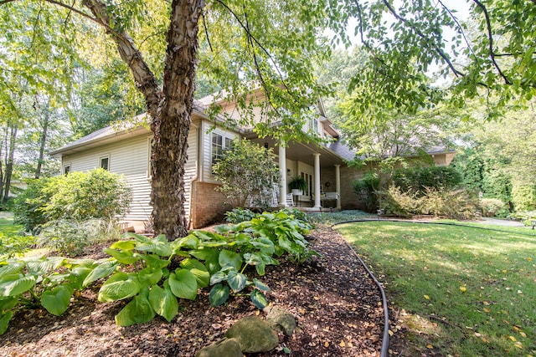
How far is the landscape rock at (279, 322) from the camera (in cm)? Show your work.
Endpoints: (262, 310), (296, 325)
Physical size: about 28.9 cm
Size in pixels = sqrt((296 - 262)^2 + (325 - 310)^2) = 37 px
Focal length: about 240 px
Distance from the camera = focal length * physical size / size in pixels = 240 * 28.9 / 37 = 187.5 cm
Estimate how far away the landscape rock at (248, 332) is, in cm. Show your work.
Endpoints: (225, 335), (277, 335)
Physical size: about 35.9 cm
Size in pixels = 277 - 225 = 52 px
Distance from the camera = focal length * physical size / size in pixels = 240 * 35.9 / 52 = 165.7 cm
